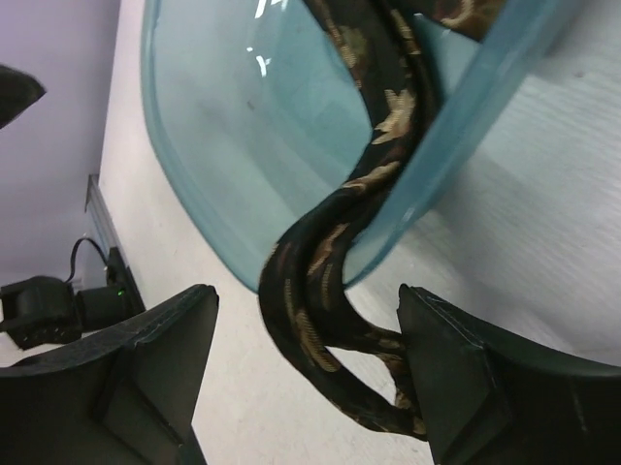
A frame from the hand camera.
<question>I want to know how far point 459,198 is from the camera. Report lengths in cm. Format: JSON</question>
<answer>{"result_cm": 18}</answer>
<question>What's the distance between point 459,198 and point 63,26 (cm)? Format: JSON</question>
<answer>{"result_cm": 64}</answer>
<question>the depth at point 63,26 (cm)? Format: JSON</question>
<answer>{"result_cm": 56}</answer>
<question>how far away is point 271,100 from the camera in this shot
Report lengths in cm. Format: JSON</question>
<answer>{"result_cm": 28}</answer>
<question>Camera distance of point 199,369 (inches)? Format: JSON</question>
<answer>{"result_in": 5}</answer>
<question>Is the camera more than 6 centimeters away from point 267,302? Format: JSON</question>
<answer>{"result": true}</answer>
